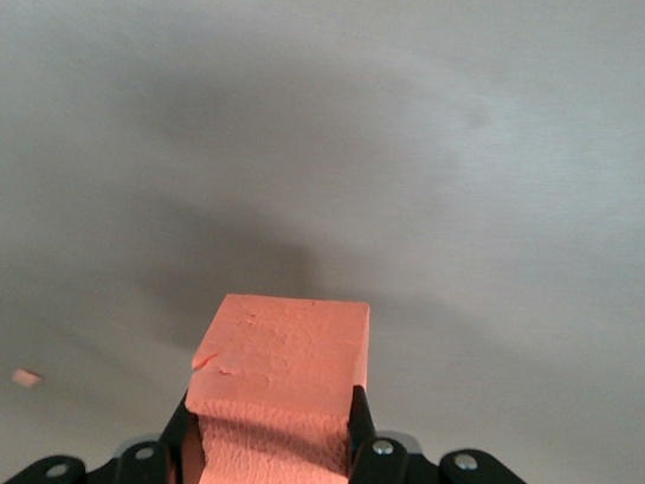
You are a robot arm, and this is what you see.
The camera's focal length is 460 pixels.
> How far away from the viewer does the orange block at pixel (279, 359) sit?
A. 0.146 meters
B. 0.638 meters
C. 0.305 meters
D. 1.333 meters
A. 0.146 meters
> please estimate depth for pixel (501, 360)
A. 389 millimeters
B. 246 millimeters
B. 246 millimeters
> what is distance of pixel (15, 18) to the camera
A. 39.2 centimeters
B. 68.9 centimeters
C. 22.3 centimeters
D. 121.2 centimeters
C. 22.3 centimeters
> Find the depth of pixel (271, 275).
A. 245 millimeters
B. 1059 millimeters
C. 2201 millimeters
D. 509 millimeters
A. 245 millimeters
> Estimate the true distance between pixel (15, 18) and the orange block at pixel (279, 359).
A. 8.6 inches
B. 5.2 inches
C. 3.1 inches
A. 8.6 inches
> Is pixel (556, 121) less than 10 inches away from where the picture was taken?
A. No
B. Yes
B. Yes
